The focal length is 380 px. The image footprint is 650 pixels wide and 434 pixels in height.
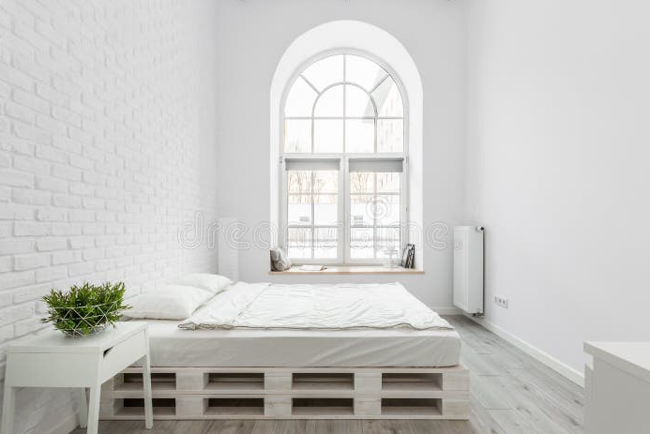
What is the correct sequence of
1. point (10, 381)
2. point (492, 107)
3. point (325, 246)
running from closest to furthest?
point (10, 381) < point (492, 107) < point (325, 246)

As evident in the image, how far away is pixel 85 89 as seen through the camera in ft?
6.38

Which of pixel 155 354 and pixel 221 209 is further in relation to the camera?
pixel 221 209

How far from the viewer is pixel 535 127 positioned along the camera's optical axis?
9.58ft

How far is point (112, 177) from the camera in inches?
85.7

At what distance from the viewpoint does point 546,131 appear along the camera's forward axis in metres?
2.77

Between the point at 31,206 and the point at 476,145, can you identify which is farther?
the point at 476,145

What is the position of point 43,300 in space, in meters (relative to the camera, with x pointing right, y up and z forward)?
(-1.19, -0.35, 1.59)

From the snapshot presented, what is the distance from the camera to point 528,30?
9.98 feet

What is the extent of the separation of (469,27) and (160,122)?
11.2 ft

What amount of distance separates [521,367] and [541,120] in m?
1.79

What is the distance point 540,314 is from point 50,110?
3255 millimetres

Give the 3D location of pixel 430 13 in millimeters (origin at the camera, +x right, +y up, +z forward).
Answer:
(1177, 2262, 4306)

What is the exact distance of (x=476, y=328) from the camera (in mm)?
3717

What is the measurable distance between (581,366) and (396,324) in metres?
1.25

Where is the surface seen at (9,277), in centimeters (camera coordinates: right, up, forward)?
(-122, -24, 147)

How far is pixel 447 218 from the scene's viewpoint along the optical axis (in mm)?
4285

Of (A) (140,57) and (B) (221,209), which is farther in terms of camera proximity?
(B) (221,209)

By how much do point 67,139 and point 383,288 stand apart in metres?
2.42

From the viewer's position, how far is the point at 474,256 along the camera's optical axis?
376cm

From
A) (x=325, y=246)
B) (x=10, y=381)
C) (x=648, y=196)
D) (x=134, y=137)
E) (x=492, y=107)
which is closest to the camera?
(x=10, y=381)

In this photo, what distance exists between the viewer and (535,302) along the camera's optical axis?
290cm

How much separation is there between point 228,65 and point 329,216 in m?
2.10
